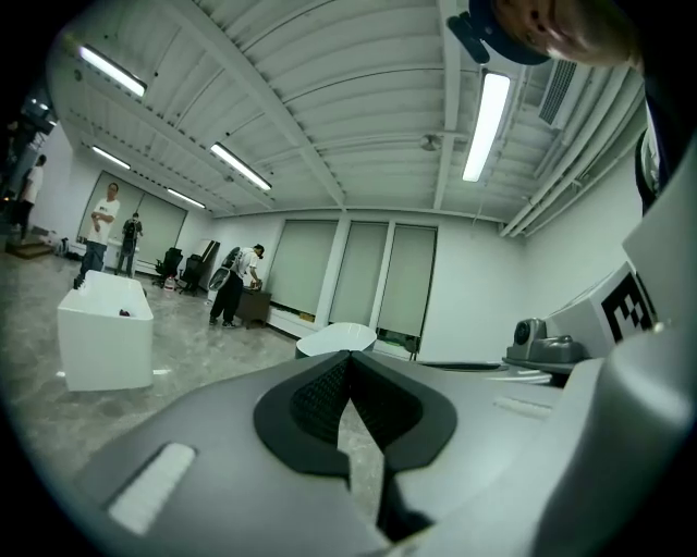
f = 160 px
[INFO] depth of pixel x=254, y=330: 9.1 feet
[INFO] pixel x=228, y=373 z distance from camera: 4.2 feet
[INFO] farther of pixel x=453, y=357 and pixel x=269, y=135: Pixel x=453, y=357
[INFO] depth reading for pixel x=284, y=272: 11.5 feet
